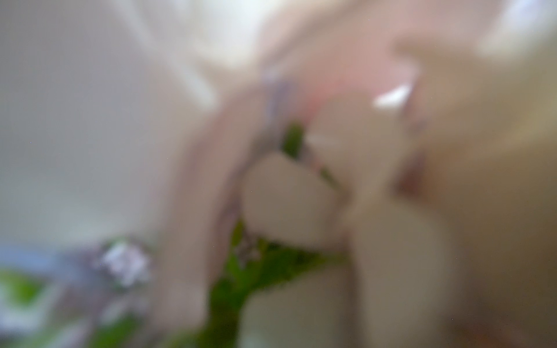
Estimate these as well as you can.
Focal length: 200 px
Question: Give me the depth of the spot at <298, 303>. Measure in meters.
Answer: 0.059m

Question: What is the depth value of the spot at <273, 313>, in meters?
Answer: 0.060m

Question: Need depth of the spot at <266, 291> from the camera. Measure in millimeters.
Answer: 79mm

